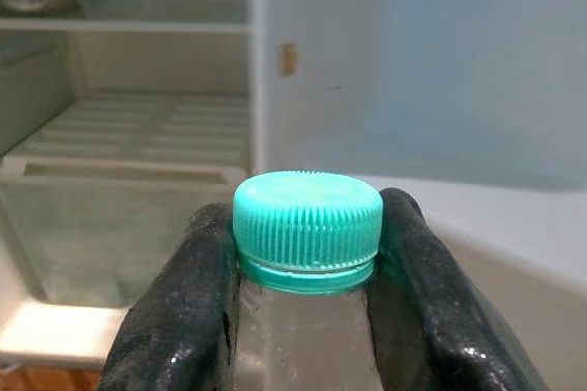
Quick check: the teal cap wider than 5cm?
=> no
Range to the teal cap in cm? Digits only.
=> 7.2
